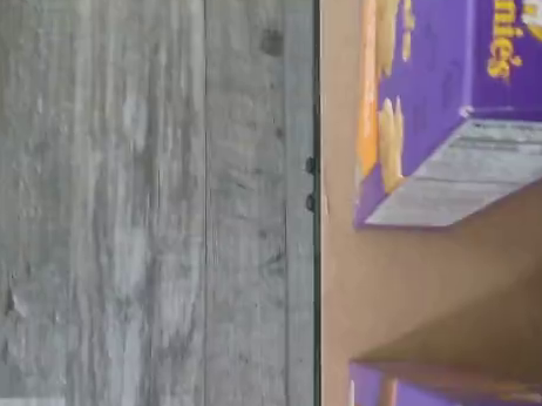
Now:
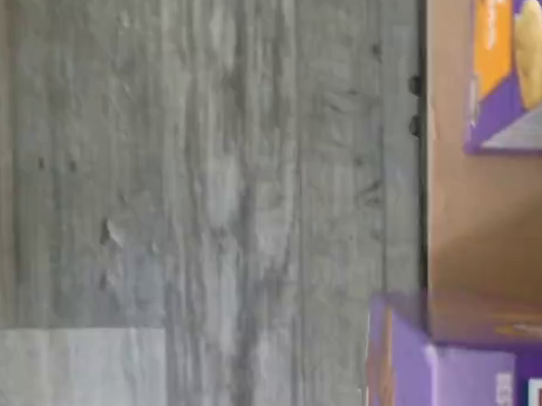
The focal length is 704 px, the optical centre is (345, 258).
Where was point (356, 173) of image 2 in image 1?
[260, 244]
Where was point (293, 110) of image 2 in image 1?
[200, 187]
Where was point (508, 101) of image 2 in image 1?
[377, 184]
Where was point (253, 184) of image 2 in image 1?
[160, 256]
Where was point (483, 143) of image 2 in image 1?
[367, 220]
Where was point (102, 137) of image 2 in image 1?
[12, 210]
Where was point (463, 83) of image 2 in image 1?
[351, 167]
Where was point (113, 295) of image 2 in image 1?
[15, 363]
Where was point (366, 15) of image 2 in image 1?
[270, 103]
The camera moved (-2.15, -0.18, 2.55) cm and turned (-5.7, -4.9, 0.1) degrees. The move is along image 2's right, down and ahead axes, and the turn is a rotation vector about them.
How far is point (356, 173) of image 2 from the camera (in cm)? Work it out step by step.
Same point in image 1: (260, 244)
Lens distortion: small
Corrected for the turn = (260, 244) rotated by (5.7, 4.9, -0.1) degrees = (320, 174)
Shift in x = 320 - 356 = -36 px
Pixels from centre = 320 - 345 = -25 px
Depth = (focal length × move right - pixels from centre × move ahead) / shift = (704 × (-2.15) - (-25) × 2.55) / (-36) = (-1513.6 - (-63.75)) / (-36) = -1449.85 / (-36) = 40.3 cm
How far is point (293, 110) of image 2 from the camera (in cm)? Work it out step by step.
Same point in image 1: (200, 187)
Lens distortion: small
Corrected for the turn = (200, 187) rotated by (5.7, 4.9, -0.1) degrees = (260, 117)
Shift in x = 260 - 293 = -33 px
Pixels from centre = 260 - 345 = -85 px
Depth = (focal length × move right - pixels from centre × move ahead) / shift = (704 × (-2.15) - (-85) × 2.55) / (-33) = (-1513.6 - (-216.75)) / (-33) = -1296.85 / (-33) = 39.3 cm
